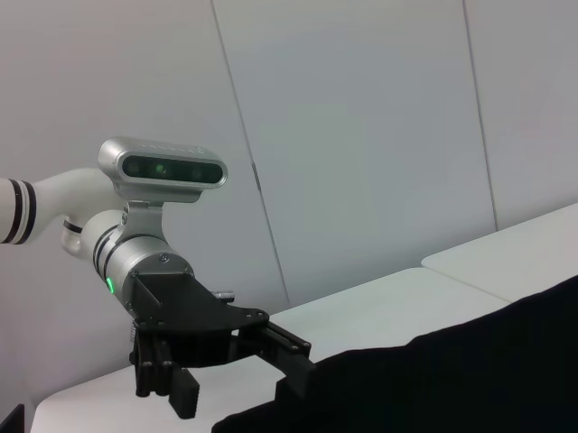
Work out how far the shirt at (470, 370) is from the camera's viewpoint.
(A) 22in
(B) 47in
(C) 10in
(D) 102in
A
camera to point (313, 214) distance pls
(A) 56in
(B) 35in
B
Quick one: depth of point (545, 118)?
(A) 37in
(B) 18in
A
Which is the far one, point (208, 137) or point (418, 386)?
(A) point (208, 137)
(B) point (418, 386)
A
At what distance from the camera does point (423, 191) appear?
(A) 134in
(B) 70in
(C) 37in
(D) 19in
C
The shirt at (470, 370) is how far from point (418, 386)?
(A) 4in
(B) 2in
B
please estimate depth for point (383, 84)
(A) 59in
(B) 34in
B
